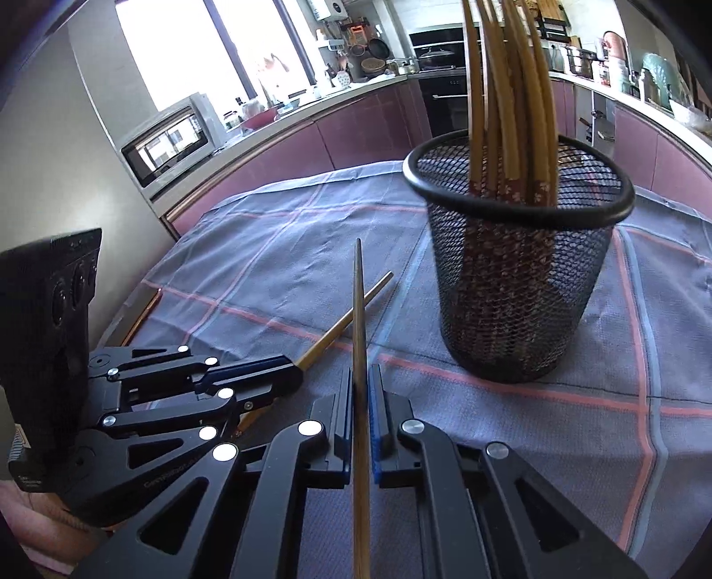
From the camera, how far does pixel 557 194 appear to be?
0.281 feet

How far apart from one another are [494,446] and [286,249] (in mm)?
245

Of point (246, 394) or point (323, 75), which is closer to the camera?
point (246, 394)

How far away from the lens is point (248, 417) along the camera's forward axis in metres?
0.143

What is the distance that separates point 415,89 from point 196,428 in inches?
95.57

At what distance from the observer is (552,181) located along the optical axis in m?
0.084

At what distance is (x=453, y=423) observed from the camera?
11.5cm

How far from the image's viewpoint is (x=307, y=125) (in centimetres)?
88.7

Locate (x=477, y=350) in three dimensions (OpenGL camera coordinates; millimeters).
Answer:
(56, -19, -118)

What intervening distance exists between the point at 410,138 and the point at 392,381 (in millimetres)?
2257

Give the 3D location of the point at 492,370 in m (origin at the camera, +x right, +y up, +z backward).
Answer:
(0.066, -0.030, -0.119)

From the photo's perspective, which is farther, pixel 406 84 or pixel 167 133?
pixel 406 84

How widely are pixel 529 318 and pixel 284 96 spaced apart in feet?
5.978

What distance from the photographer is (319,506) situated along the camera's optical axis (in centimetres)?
10.6

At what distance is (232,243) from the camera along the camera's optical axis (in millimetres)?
318

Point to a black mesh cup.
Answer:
(519, 285)

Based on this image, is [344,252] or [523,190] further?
[344,252]

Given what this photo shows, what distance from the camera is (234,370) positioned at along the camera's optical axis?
0.137 metres
